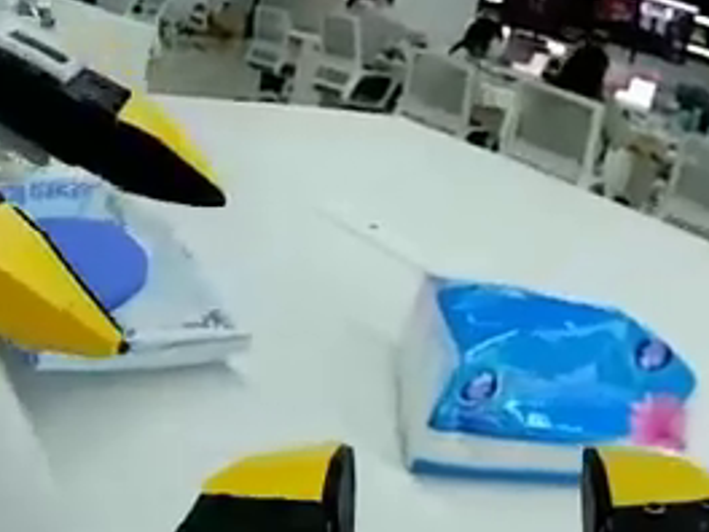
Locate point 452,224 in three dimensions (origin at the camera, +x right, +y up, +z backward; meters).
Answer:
(0.099, 0.042, -0.566)

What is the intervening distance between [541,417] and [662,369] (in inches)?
2.48

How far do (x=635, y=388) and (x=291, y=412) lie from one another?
0.152 metres

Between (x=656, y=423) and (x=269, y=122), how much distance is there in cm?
74.3

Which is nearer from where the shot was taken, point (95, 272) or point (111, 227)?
point (95, 272)

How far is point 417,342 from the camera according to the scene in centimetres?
27.8

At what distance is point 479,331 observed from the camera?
0.239 m

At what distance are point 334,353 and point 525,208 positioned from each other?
1.584 ft

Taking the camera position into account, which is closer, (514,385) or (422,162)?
(514,385)

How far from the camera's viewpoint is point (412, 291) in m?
0.399

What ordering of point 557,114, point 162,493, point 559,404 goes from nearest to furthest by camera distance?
point 162,493, point 559,404, point 557,114

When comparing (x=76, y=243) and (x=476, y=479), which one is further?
(x=76, y=243)

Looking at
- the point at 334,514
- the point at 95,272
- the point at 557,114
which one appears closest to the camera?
the point at 334,514

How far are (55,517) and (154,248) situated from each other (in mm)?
179

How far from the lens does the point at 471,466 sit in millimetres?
229

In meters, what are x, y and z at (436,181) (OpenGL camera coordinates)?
(0.106, 0.110, -0.728)

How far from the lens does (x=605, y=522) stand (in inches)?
2.94

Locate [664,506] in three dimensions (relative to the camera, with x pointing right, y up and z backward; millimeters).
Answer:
(45, -39, -73)

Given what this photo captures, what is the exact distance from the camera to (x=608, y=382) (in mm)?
224

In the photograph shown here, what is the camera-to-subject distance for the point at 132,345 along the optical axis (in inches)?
8.82

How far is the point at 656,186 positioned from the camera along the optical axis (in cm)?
226.8

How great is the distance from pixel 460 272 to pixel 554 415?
0.237m

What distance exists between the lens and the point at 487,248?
1.705 ft
